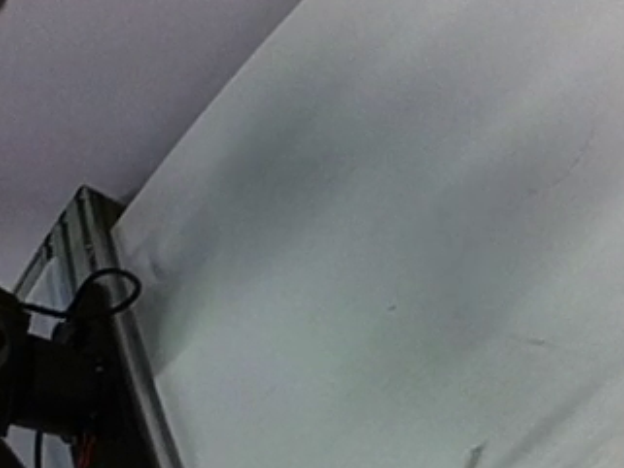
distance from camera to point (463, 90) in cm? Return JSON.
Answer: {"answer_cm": 35.3}
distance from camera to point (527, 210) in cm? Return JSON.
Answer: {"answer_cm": 29.5}
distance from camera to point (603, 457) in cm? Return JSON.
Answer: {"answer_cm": 22.6}
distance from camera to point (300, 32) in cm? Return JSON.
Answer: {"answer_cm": 48.9}
